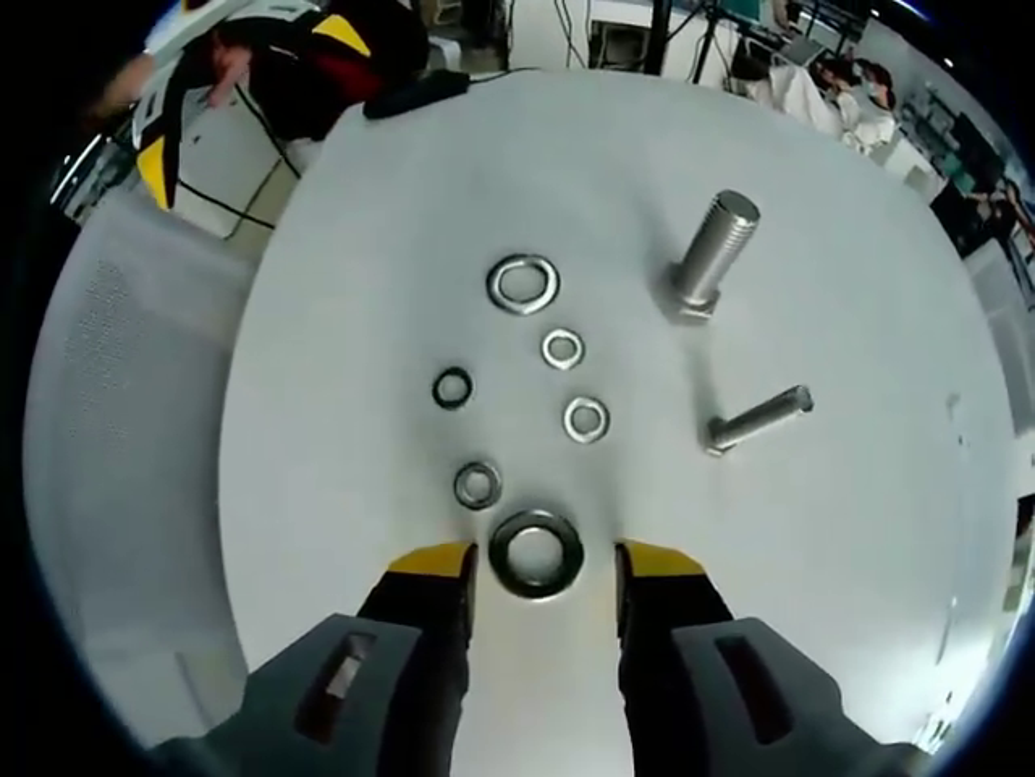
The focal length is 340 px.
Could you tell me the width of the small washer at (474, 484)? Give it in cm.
1.9 centimeters.

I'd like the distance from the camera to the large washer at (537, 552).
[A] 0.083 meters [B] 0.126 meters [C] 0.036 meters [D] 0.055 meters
B

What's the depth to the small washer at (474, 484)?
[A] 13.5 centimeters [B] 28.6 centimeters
A

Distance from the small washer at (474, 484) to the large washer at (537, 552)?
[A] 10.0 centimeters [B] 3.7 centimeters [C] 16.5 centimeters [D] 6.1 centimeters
B

